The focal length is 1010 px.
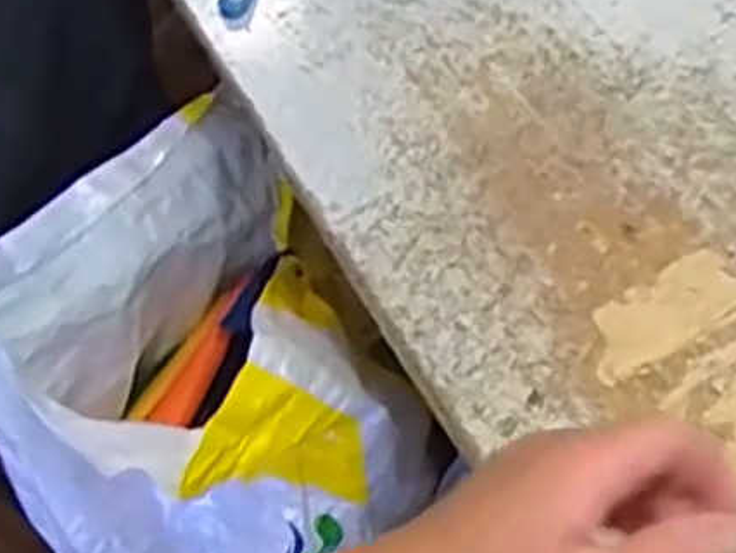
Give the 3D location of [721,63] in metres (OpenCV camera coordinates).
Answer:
(0.248, -0.151, 0.701)

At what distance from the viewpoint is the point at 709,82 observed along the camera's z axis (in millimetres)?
691

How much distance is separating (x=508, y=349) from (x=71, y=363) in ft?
1.223

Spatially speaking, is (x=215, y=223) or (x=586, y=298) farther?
(x=215, y=223)

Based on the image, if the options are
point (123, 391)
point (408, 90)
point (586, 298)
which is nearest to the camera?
point (586, 298)

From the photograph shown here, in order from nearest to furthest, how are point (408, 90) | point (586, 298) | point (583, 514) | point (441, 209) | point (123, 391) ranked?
1. point (583, 514)
2. point (586, 298)
3. point (441, 209)
4. point (408, 90)
5. point (123, 391)

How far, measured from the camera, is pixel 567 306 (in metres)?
0.598

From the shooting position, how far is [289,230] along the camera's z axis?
92.0 cm

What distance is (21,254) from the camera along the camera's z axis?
0.762 m

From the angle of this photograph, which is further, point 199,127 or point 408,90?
point 199,127

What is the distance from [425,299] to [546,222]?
0.311 feet

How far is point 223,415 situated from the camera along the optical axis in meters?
0.649

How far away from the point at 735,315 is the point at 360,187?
257 mm

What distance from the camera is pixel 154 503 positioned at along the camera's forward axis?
0.786 m

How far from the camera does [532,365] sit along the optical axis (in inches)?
22.71

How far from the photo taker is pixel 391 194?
675 mm

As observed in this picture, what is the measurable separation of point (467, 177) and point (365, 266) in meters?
0.096

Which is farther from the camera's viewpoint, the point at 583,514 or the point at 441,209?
the point at 441,209

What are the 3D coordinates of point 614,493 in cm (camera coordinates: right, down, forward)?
(7.3, 6.4, 28.9)

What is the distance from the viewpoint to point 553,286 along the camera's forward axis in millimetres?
608

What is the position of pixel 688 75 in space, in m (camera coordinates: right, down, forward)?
(0.223, -0.141, 0.698)

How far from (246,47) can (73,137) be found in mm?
287

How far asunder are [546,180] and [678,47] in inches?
6.17
